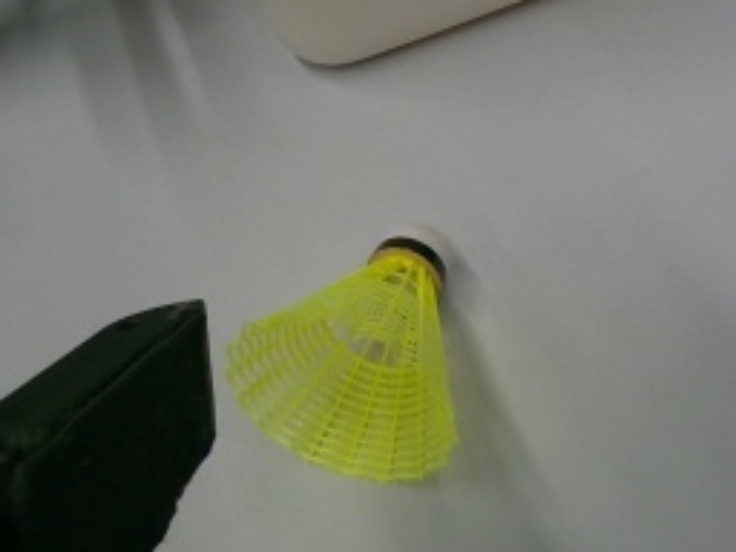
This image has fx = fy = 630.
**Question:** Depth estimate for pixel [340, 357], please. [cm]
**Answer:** about 20 centimeters

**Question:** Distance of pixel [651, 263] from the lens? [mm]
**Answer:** about 210 millimeters

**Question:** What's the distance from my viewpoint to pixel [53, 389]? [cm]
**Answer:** about 7 centimeters

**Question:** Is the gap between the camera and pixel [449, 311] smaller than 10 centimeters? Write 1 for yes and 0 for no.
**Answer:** 0

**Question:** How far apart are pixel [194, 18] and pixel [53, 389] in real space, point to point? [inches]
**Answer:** about 13 inches

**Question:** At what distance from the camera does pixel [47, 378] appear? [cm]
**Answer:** about 7 centimeters

